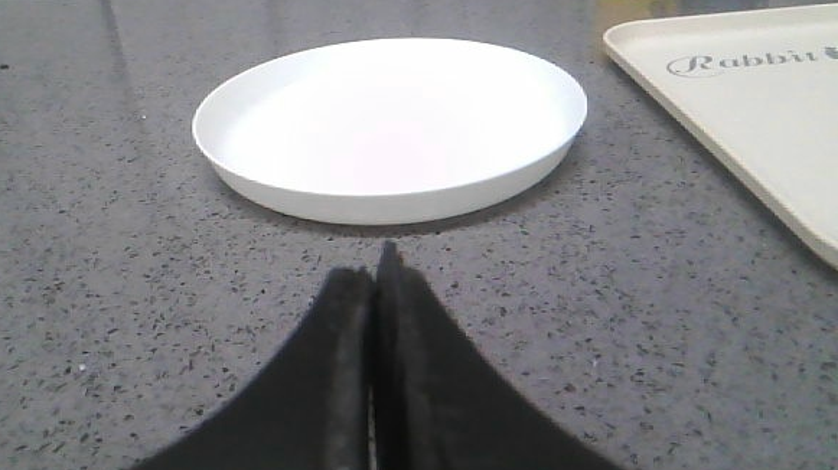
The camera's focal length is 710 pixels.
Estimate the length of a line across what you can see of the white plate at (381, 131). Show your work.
Actual size ~ 16.9 cm
Edges: (195, 139), (582, 123)
Size in the image = sqrt((582 - 195)**2 + (139 - 123)**2) = 387 px
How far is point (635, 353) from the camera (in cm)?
20.7
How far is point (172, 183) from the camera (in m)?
0.321
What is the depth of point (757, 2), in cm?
52.0
